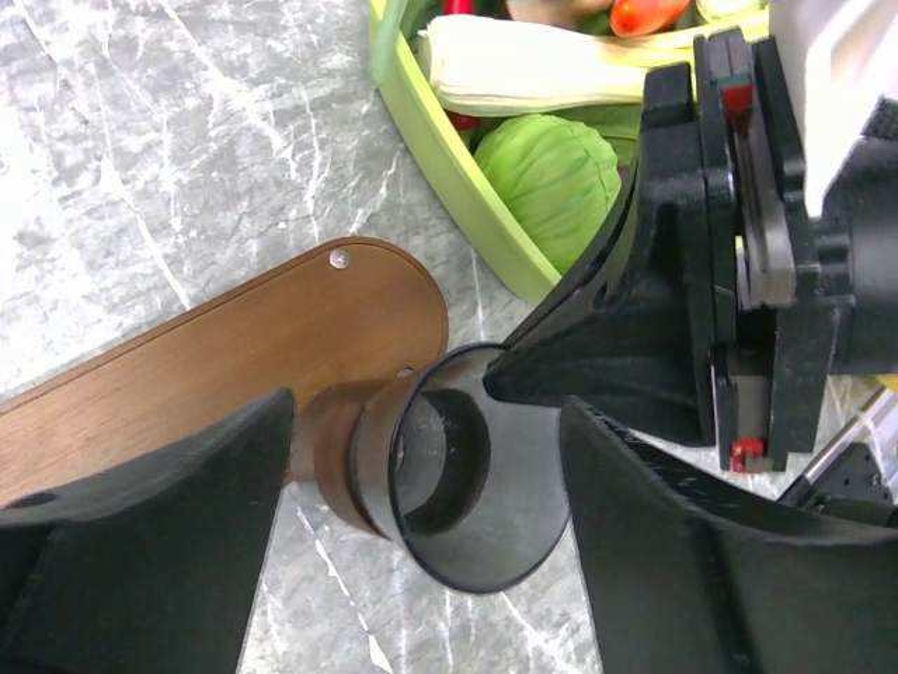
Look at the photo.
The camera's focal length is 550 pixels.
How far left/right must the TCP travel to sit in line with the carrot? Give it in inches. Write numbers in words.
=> four inches right
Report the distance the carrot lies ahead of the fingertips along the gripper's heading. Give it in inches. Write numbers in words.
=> ten inches
